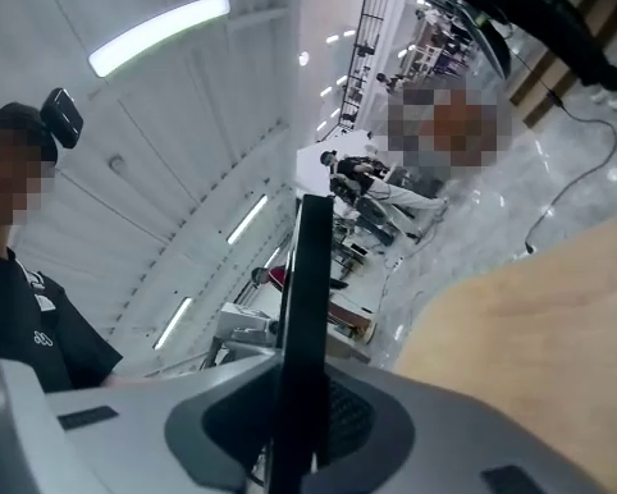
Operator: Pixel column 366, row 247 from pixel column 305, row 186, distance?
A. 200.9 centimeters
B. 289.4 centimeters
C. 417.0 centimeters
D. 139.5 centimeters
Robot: A
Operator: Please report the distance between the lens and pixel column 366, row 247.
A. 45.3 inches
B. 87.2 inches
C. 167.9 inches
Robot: C
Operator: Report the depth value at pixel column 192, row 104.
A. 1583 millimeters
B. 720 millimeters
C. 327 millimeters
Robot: A
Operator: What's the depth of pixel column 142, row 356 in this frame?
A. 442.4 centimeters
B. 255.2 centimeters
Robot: B
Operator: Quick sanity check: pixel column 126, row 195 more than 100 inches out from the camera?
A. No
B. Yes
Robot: A
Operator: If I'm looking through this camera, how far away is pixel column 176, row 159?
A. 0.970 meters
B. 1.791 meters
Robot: B
